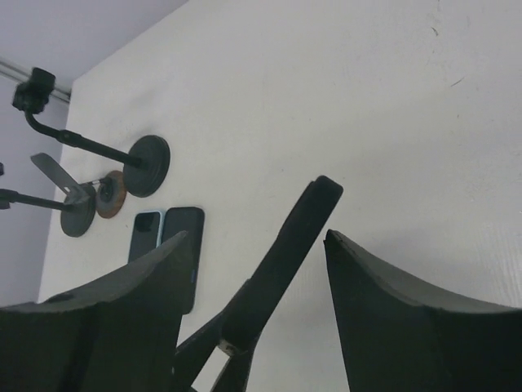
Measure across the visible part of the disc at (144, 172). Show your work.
True span ≈ 10.8 cm
Edges: (136, 196), (157, 136)
Span in the image = √((157 - 136)² + (196 - 136)²) = 64 px
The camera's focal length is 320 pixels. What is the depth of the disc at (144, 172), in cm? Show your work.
Distance = focal length · true span / span in the image = 320 · 10.8 / 64 = 54.0 cm
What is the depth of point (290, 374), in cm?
33.7
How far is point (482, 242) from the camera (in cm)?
26.9
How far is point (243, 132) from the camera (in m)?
0.452
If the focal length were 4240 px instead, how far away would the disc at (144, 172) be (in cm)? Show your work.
Distance = focal length · true span / span in the image = 4240 · 10.8 / 64 = 715.5 cm
